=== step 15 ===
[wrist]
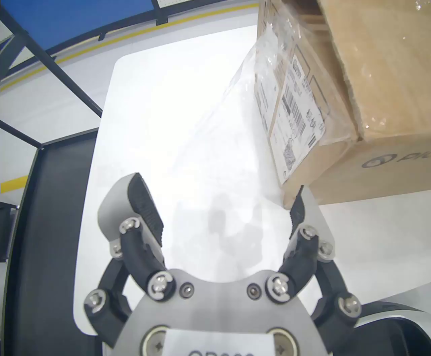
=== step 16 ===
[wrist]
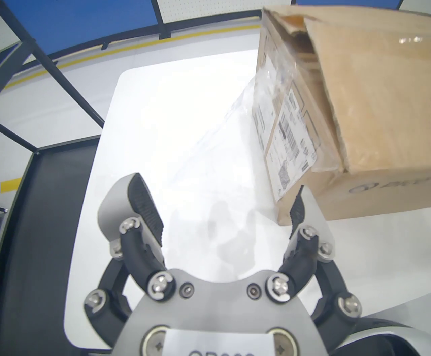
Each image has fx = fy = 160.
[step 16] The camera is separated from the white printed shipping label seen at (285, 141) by 0.170 m.
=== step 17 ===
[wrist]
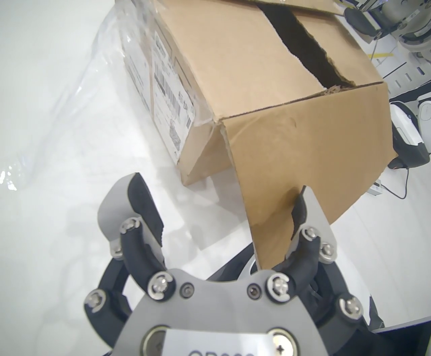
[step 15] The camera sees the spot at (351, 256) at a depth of 0.185 m.
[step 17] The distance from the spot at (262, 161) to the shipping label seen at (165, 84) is 0.110 m.
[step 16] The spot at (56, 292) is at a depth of 0.365 m.
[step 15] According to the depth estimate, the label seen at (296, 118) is 0.139 m from the camera.
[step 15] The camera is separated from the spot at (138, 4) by 1.546 m.
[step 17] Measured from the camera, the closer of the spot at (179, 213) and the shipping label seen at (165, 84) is the shipping label seen at (165, 84).
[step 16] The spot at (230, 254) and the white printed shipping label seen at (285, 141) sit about 0.161 m from each other.
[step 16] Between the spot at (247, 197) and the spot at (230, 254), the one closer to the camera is the spot at (230, 254).
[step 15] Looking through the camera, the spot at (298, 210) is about 0.103 m away.
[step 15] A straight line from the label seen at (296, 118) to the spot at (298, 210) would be 0.083 m long.
